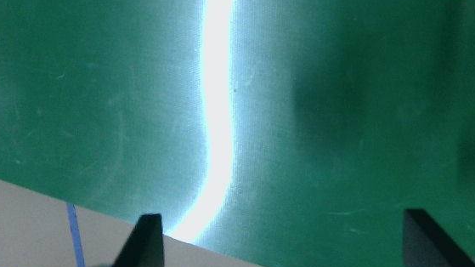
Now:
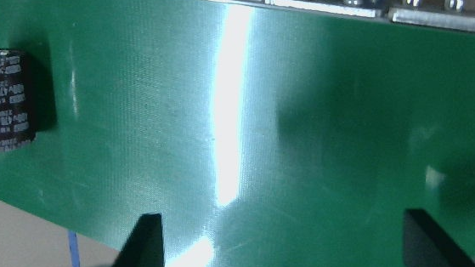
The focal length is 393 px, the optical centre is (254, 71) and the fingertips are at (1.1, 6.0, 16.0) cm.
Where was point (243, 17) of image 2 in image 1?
out of view
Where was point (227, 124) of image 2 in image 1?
[218, 94]
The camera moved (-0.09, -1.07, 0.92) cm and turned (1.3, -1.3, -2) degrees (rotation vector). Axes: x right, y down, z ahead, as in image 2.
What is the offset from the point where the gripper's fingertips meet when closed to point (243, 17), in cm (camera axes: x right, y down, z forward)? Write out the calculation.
Same point in image 1: out of view, so can't triangulate
Depth by eye: about 16.9 cm
Right of the camera = (x - centre x) * depth / focal length = (243 - 254) * 16.9 / 393 = -0.5 cm
Down from the camera = (y - centre y) * depth / focal length = (17 - 71) * 16.9 / 393 = -2.3 cm
From the fingertips = (right, down, depth) - fingertips = (-0.5, -2.3, 16.9) - (1.1, 6.0, 16.0) = (-1.6, -8.3, 0.9) cm
Between the fingers? no
